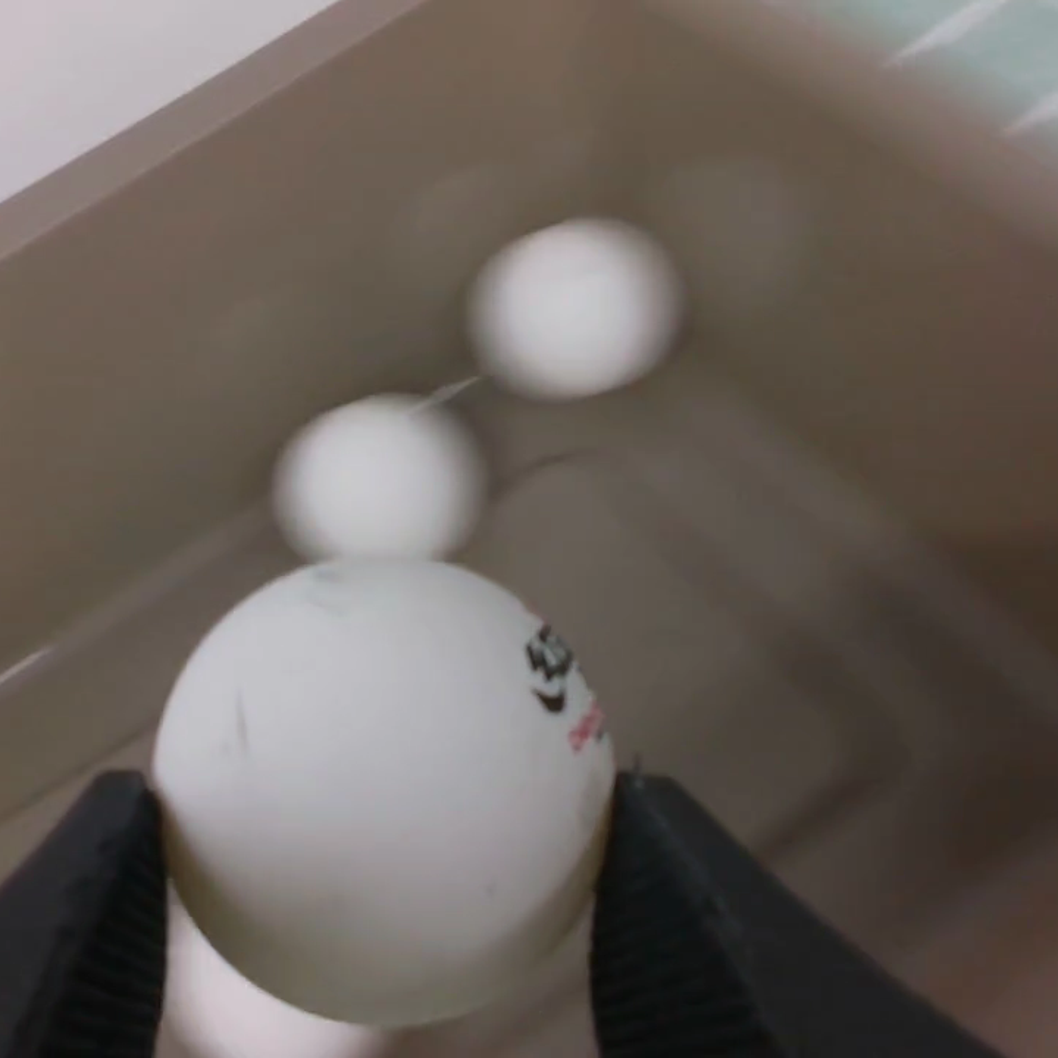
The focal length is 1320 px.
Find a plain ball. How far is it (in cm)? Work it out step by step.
Pixel: (387, 747)
Edge pixels: (154, 751), (603, 829)
Size in the image = sqrt((603 - 154)^2 + (829 - 751)^2) = 456 px
True size ≈ 3.8 cm
Depth = focal length * true size / size in the image = 1320 * 3.8 / 456 = 11.0 cm
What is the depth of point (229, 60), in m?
0.32
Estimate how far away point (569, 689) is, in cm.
11.1
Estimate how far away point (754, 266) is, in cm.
27.6
